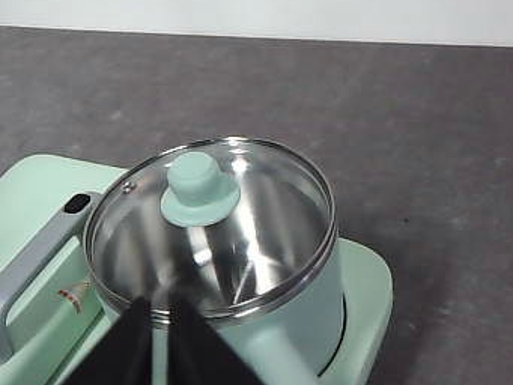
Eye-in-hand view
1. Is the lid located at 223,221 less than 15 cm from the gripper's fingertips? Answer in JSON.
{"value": false}
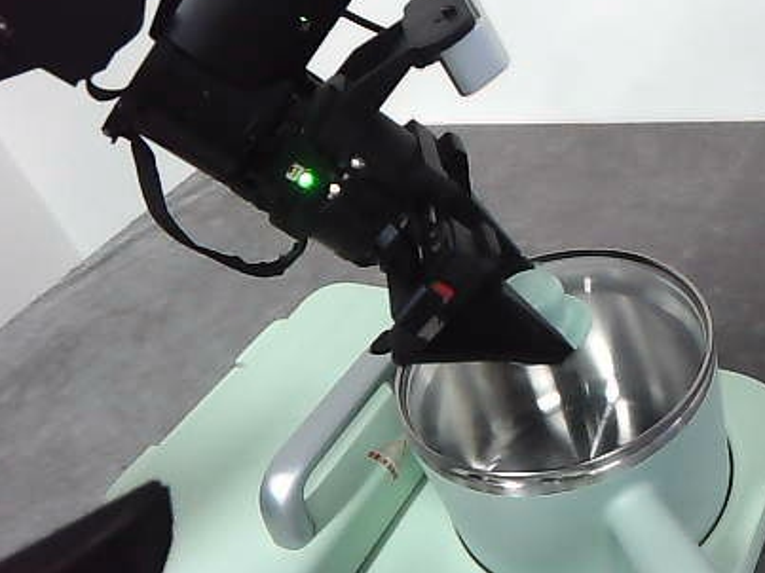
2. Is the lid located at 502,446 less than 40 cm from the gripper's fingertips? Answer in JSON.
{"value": true}
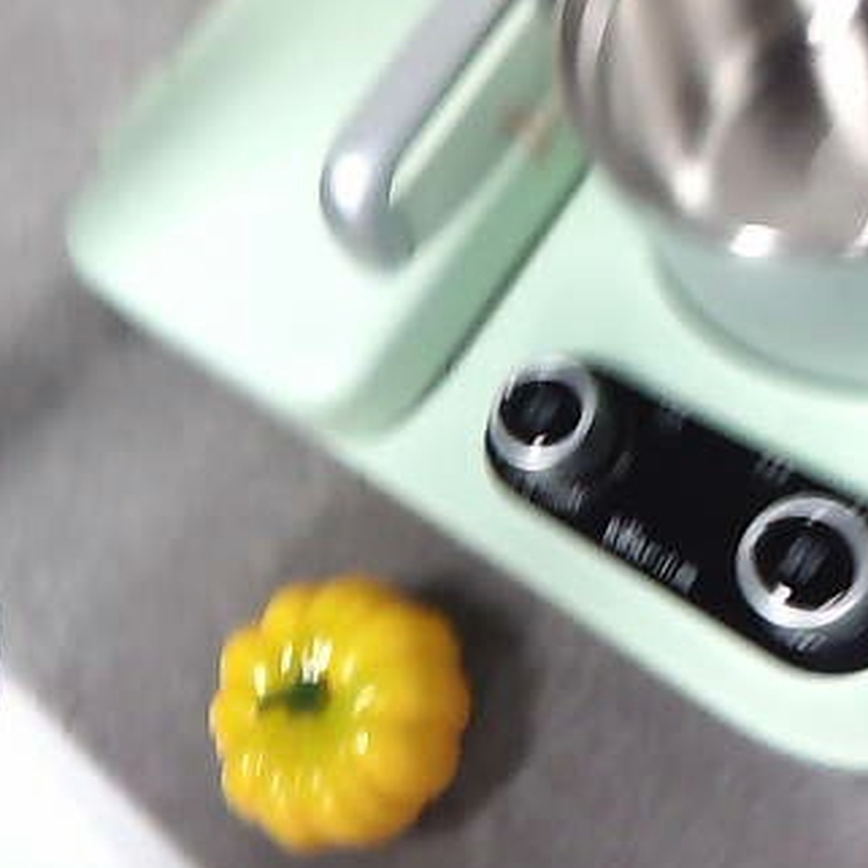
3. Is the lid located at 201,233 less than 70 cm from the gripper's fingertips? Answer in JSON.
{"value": true}
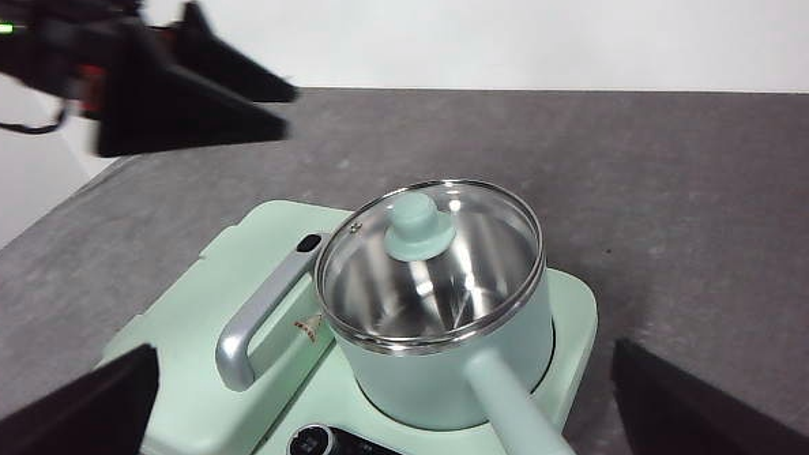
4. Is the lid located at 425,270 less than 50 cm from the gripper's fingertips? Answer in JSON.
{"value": true}
